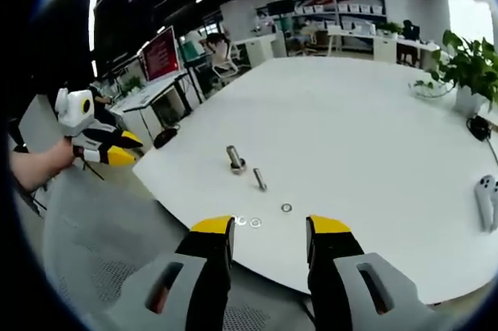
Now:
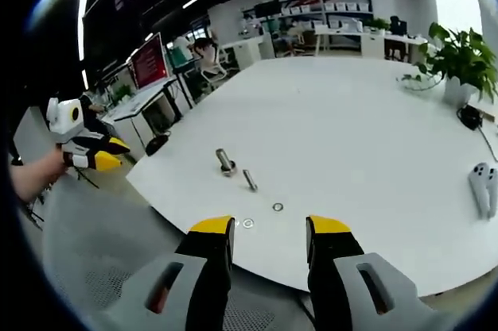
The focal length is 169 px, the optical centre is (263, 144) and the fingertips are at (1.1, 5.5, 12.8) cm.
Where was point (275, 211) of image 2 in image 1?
[283, 211]
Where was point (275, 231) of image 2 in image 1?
[281, 232]
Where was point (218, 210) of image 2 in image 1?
[225, 208]
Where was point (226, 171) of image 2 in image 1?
[235, 168]
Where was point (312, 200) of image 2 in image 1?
[320, 202]
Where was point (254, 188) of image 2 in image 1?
[263, 187]
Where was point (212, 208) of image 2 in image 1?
[220, 205]
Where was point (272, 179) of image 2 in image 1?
[280, 178]
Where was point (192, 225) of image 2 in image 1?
[193, 224]
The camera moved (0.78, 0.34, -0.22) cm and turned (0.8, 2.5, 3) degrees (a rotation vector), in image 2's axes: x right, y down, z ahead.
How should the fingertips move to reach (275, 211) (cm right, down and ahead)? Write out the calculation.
Match in image 1: (283, 211)
Lens distortion: small
Corrected for the turn = (283, 211) rotated by (-0.8, -2.5, -3) degrees = (279, 212)
Disparity in x = 279 − 275 = 4 px, too small to triangulate
Estimated depth ≈ 28.4 cm
Right of the camera ≈ 2.0 cm
Down from the camera ≈ 11.9 cm
Offset = (right, down, depth) − fingertips = (2.0, 11.9, 28.4) − (1.1, 5.5, 12.8) = (0.9, 6.4, 15.6) cm
Is that point where the fingertips would close? no
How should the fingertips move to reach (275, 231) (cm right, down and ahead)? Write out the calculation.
Match in image 1: (281, 232)
Lens distortion: small
Corrected for the turn = (281, 232) rotated by (-0.8, -2.5, -3) degrees = (278, 234)
Disparity in x = 278 − 275 = 3 px, too small to triangulate
Estimated depth ≈ 25.3 cm
Right of the camera ≈ 1.9 cm
Down from the camera ≈ 14.5 cm
Offset = (right, down, depth) − fingertips = (1.9, 14.5, 25.3) − (1.1, 5.5, 12.8) = (0.8, 9.0, 12.5) cm
Is that point where the fingertips would close? no
